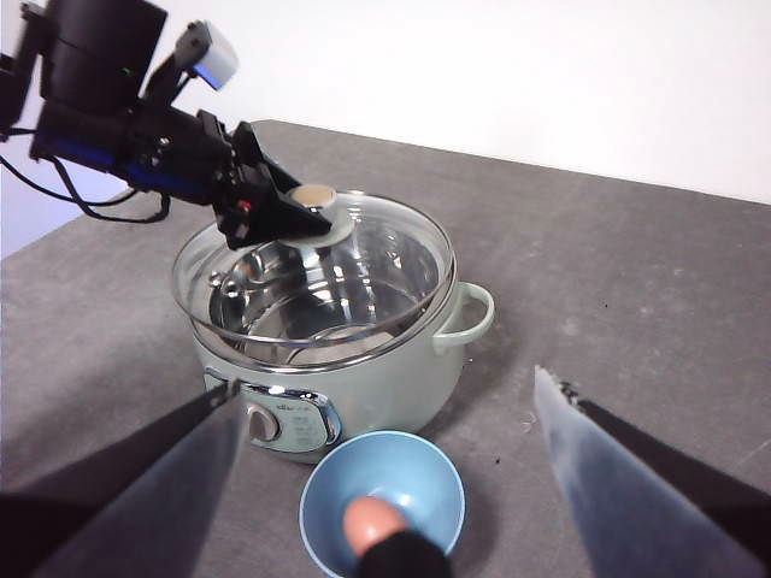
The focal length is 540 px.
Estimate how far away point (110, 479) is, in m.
0.08
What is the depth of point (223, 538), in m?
0.44
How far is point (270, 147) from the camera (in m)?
1.00
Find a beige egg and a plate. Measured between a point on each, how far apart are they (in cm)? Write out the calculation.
Beige egg: at (372, 520), depth: about 40.0 cm
Plate: at (322, 501), depth: about 41.6 cm
Difference across the image: about 4.0 cm
Depth difference = 41.6 - 40.0 = 1.6 cm
Total distance = sqrt(difference across the image^2 + depth difference^2) = sqrt(4.0^2 + 1.6^2) = 4.3 cm
